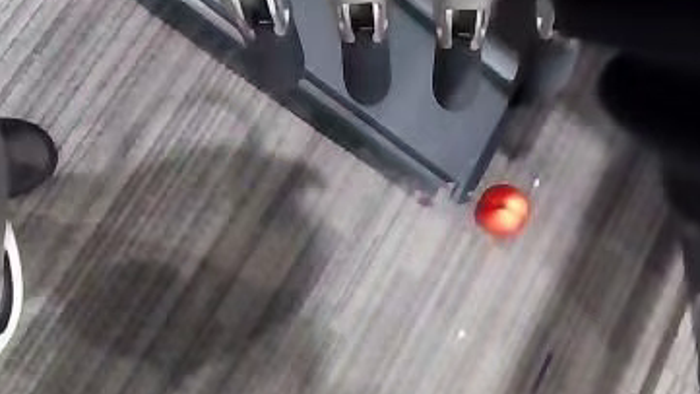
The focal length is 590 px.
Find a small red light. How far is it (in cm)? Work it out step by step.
Position in the image: (503, 208)
Opposite edges: (491, 233), (514, 187)
Size in the image = sqrt((514 - 491)^2 + (233 - 187)^2) = 51 px
True size ≈ 6.3 cm
Distance = focal length * true size / size in the image = 590 * 6.3 / 51 = 72.9 cm
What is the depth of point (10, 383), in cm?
53.6
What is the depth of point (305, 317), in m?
0.645
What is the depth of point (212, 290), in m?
0.600
